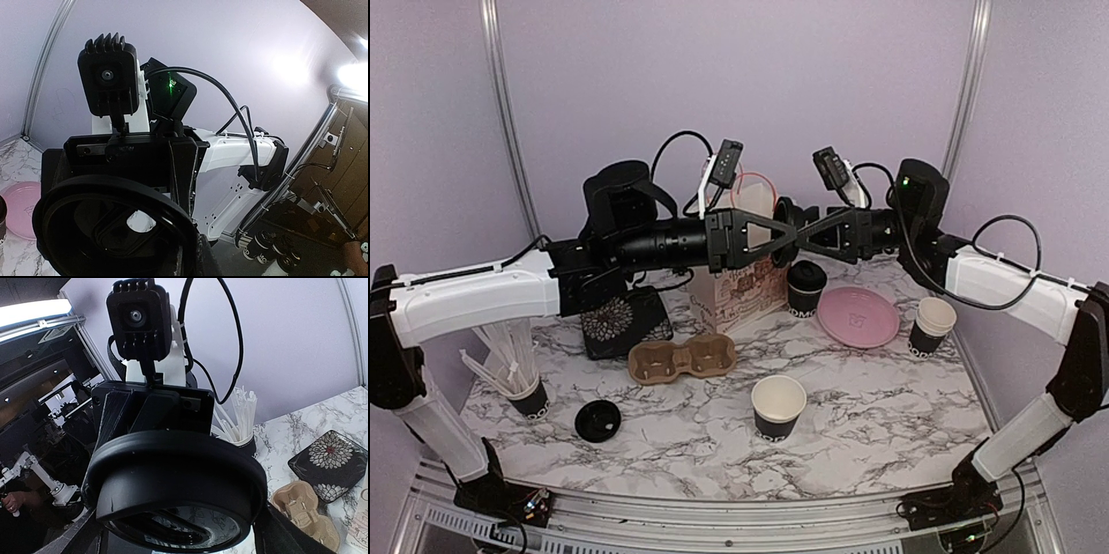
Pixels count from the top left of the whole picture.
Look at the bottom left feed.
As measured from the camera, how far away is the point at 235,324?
25.03 inches

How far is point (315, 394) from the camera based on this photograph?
0.692 m

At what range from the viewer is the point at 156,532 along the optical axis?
0.275ft

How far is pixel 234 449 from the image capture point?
0.068m

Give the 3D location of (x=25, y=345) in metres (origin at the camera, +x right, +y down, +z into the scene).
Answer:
(-2.904, -1.307, 2.804)

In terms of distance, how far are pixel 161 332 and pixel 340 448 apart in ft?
1.901

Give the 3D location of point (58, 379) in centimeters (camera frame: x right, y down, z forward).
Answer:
(-263.6, -77.3, 375.2)

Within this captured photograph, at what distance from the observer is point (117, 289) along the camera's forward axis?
95 mm

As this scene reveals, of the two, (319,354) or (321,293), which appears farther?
(319,354)

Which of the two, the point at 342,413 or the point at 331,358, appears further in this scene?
the point at 331,358

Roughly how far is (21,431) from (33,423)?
0.904 ft

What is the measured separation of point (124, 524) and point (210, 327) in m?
0.700

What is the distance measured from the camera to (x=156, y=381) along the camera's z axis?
0.161 m

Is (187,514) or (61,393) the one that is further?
(61,393)

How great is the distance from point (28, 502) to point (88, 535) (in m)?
1.184

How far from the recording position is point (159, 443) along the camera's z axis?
0.065 metres

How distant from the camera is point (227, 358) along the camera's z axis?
70.4 cm
